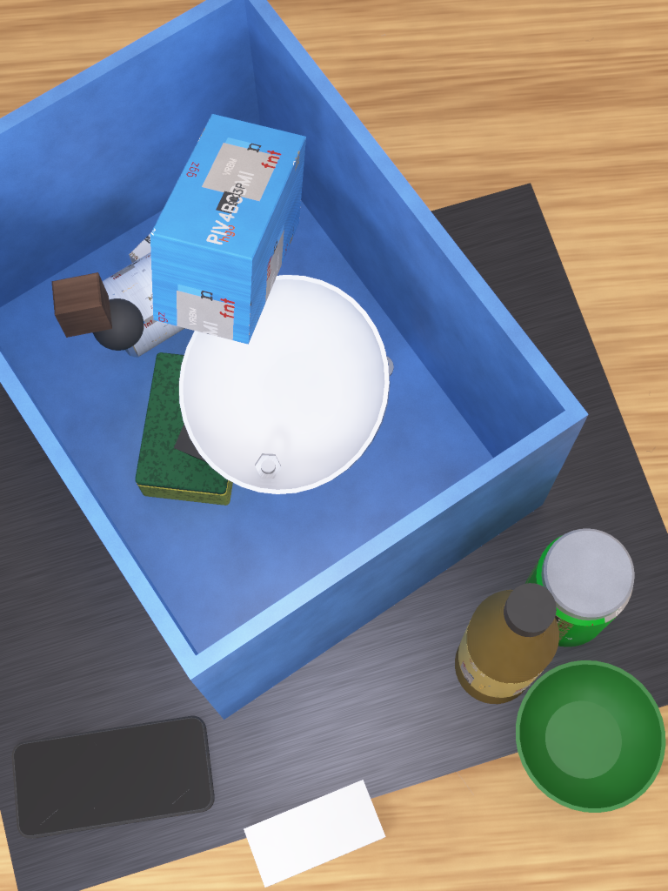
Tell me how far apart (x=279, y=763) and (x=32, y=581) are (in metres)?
0.240

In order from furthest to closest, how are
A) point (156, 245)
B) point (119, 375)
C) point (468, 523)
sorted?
point (119, 375), point (468, 523), point (156, 245)

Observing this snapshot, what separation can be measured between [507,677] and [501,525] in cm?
16.8

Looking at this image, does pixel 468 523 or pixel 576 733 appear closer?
pixel 468 523

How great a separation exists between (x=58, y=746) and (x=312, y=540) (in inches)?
9.71

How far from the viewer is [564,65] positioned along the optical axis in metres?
1.192

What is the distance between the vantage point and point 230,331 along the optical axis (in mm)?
902

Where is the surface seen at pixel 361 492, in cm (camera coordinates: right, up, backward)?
(2.2, -3.7, -107.4)

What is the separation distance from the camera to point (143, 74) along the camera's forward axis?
3.184 feet

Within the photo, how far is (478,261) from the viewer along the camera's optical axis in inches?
44.72

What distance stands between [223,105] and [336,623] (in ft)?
1.377

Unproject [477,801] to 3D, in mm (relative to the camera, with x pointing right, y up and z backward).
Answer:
(106, -264, -1004)

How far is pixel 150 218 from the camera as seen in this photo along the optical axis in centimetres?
114.9

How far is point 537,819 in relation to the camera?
0.999m

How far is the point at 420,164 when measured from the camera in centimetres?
116.5

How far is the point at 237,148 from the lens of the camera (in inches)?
35.59

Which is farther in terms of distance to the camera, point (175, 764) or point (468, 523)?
point (175, 764)
